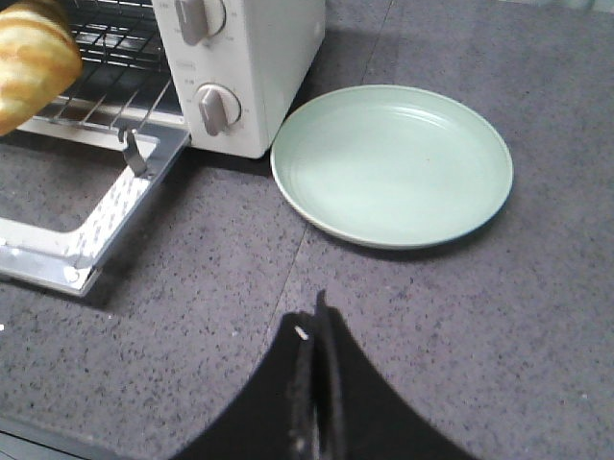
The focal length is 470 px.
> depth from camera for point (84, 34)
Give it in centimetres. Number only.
49.8
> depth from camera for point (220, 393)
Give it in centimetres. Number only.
29.4
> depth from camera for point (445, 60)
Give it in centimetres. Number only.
52.7
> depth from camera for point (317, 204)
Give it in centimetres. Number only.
38.3
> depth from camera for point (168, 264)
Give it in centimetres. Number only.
35.5
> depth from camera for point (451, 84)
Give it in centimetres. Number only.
49.7
